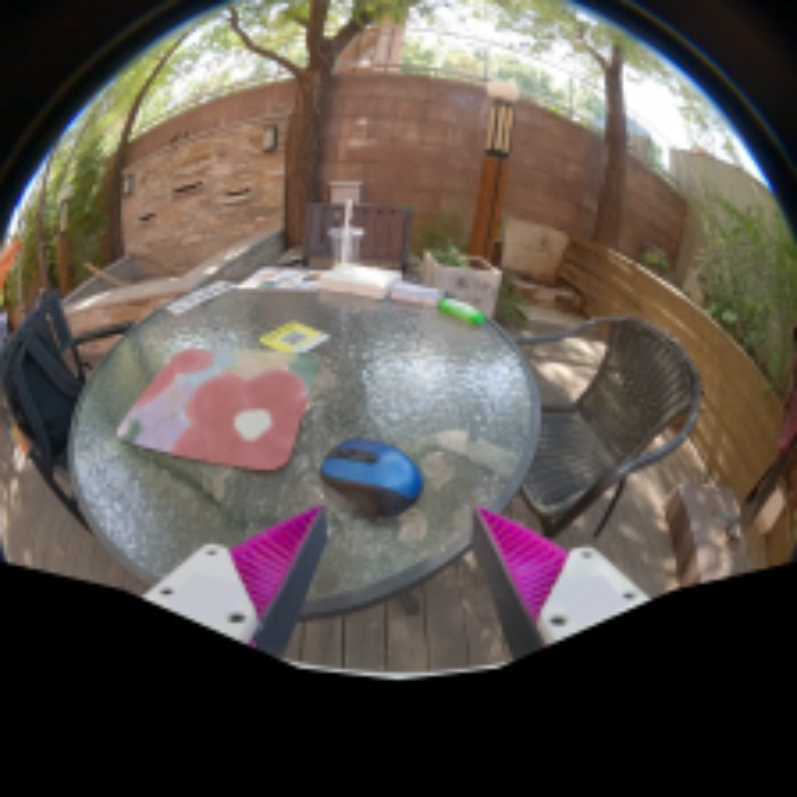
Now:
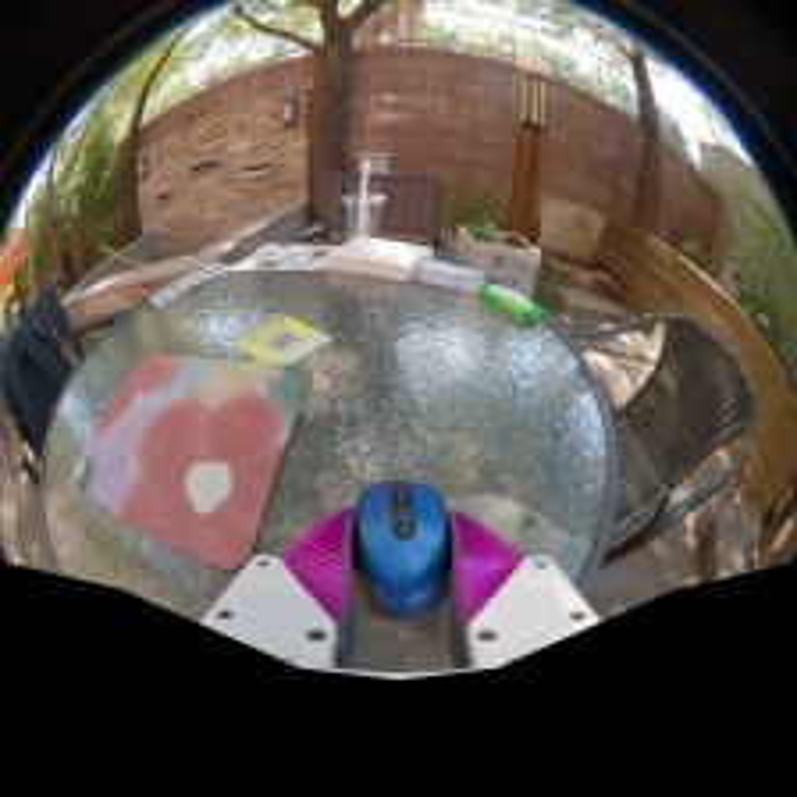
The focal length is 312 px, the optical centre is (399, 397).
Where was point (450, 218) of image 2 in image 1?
[417, 244]
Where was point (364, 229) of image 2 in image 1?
[346, 258]
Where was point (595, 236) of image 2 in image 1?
[557, 254]
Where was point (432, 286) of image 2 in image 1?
[401, 301]
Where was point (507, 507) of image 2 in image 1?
[456, 429]
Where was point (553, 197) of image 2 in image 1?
[516, 219]
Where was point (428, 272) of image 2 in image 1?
[398, 291]
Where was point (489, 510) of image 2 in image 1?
[444, 431]
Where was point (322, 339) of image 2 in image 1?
[323, 337]
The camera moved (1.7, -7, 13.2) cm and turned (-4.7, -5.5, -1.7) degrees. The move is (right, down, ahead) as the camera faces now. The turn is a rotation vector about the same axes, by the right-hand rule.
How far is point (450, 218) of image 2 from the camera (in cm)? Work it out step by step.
Same point in image 1: (417, 244)
Lens distortion: too large to triangulate
Estimated depth ≈ 288.2 cm
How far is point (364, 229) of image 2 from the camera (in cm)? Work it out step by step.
Same point in image 1: (346, 258)
Lens distortion: too large to triangulate
Estimated depth ≈ 55.7 cm
